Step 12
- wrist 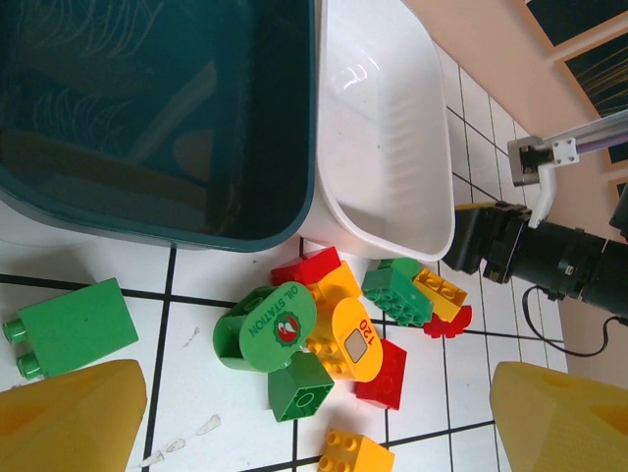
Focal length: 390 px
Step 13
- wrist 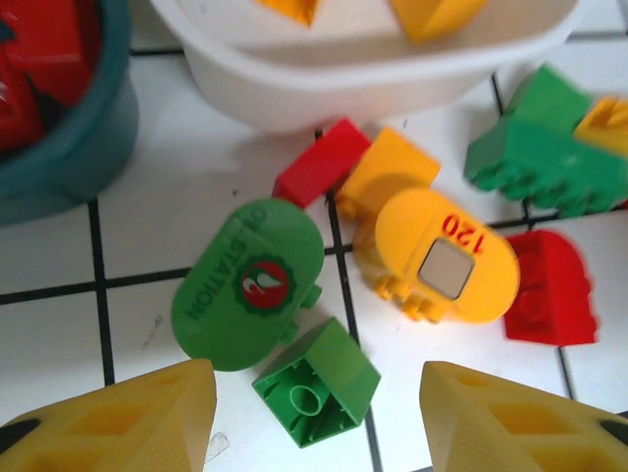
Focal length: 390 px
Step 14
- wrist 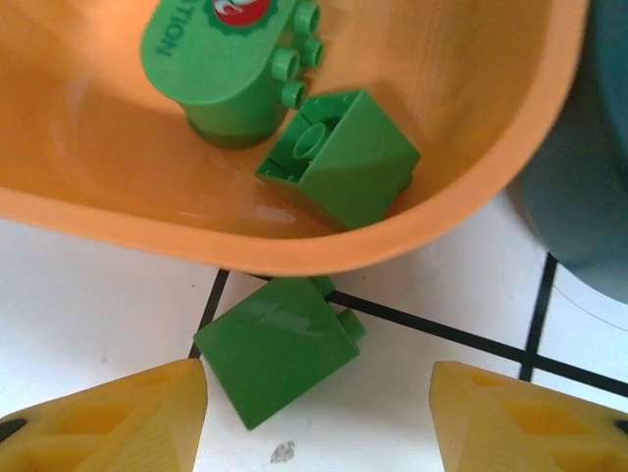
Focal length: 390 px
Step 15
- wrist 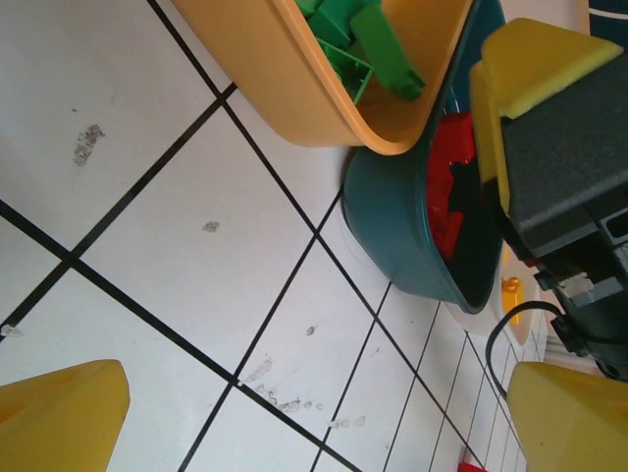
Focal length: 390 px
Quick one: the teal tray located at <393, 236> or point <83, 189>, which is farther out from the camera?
the teal tray located at <393, 236>
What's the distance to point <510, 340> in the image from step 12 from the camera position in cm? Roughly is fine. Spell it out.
fifty-two centimetres
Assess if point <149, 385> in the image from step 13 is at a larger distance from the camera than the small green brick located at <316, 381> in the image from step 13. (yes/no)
no
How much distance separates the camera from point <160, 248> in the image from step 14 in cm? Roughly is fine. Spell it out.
seven centimetres
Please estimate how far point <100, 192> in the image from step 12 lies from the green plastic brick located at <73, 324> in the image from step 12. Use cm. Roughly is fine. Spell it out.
eight centimetres
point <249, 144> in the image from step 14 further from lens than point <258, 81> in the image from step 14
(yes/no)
yes
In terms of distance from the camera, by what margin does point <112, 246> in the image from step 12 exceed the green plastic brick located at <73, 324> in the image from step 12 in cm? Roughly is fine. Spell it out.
five centimetres
